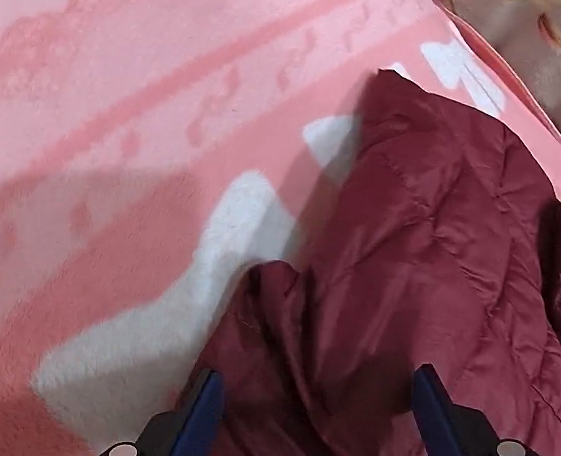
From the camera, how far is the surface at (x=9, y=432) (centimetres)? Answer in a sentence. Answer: The depth of the surface at (x=9, y=432) is 8.2 centimetres.
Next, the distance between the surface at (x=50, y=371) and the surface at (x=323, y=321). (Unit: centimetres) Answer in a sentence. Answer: The distance separating the surface at (x=50, y=371) and the surface at (x=323, y=321) is roughly 8.9 centimetres.
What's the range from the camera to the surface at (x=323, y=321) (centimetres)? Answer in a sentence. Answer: From the lens, the surface at (x=323, y=321) is about 12.8 centimetres away.
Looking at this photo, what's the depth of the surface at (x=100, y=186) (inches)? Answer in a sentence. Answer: The z-distance from the camera to the surface at (x=100, y=186) is 4.9 inches.
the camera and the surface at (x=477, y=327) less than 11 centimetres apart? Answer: nope
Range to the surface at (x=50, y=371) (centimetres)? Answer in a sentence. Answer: The range from the camera to the surface at (x=50, y=371) is 9.4 centimetres.
